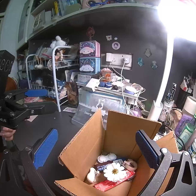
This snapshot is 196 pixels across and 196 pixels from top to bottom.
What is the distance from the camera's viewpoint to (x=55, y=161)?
0.771 ft

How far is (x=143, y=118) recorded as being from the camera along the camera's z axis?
0.185 meters

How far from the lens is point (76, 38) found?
1.833 ft

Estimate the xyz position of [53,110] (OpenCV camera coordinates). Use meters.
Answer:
(-0.069, 0.019, 0.132)

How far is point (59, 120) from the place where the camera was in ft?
1.466

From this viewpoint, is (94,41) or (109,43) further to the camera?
(109,43)

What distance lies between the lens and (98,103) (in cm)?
42.3

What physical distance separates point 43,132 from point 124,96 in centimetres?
40.8

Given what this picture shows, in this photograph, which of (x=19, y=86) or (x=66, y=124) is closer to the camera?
(x=66, y=124)

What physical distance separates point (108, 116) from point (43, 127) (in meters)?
0.349

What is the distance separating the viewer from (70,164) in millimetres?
120

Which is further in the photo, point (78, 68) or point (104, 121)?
point (78, 68)

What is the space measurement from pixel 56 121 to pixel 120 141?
1.120 feet

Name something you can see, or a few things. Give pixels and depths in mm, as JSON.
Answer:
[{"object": "cardboard box", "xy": [80, 144], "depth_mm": 149}, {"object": "white flower", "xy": [115, 171], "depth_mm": 176}]

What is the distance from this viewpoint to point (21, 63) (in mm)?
710

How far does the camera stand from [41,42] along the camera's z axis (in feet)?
1.938

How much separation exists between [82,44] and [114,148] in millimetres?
489

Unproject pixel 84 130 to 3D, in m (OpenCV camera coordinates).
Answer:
(-0.025, 0.059, 0.160)
